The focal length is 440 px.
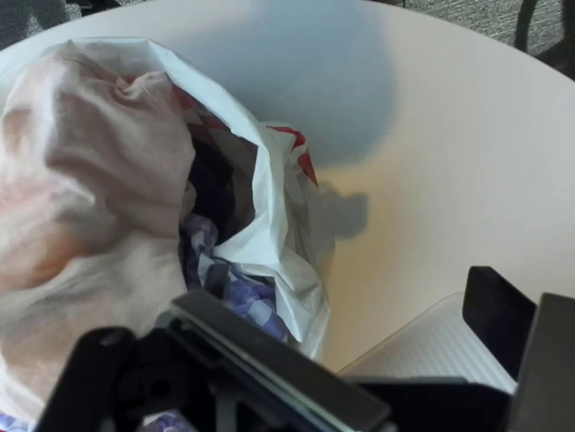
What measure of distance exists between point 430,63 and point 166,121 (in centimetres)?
22.0

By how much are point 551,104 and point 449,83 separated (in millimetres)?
82

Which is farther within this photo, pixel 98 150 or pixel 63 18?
pixel 63 18

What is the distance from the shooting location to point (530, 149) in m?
0.372

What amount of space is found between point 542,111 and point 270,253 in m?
0.266

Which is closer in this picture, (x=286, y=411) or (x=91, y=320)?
(x=286, y=411)

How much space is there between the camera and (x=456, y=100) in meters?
0.365

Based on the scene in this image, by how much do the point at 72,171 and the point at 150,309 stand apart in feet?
0.292

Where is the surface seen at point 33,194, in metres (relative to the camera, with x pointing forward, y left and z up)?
(0.242, 0.144, 0.012)

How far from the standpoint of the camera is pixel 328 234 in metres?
0.400

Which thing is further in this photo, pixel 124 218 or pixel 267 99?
pixel 267 99

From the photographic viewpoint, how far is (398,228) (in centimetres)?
39.6

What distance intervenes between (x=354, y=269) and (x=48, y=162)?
268 millimetres

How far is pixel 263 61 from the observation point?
35.7cm

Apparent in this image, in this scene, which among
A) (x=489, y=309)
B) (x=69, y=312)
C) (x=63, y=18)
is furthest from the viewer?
(x=63, y=18)

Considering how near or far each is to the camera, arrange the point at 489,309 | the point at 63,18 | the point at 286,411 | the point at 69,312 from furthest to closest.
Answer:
1. the point at 63,18
2. the point at 69,312
3. the point at 489,309
4. the point at 286,411

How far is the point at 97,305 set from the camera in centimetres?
23.9

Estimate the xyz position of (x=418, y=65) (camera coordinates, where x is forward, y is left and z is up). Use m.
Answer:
(0.358, -0.105, 0.120)

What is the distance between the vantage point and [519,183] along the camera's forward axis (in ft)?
1.246

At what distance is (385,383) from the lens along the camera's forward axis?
3.77 inches

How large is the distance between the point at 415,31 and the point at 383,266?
0.652 feet

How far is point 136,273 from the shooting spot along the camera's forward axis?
0.829 feet

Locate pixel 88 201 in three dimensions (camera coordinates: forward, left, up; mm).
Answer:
(243, 112, 8)
